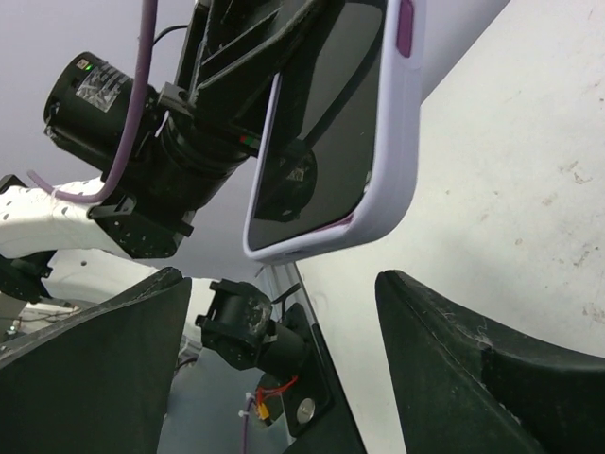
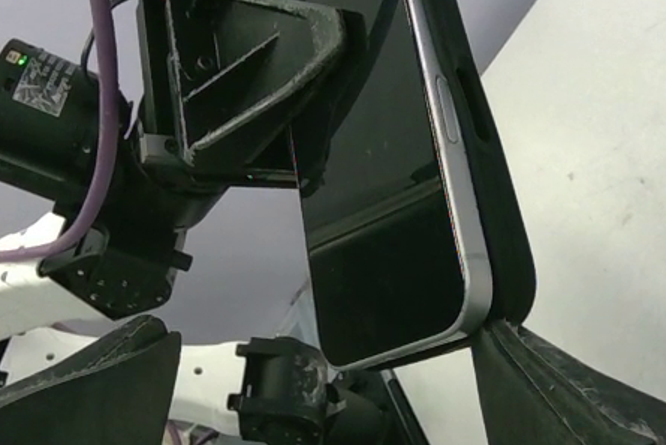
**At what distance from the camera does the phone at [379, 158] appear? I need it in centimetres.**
approx. 17.4 cm

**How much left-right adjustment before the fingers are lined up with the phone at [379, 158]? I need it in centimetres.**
right 1.5 cm

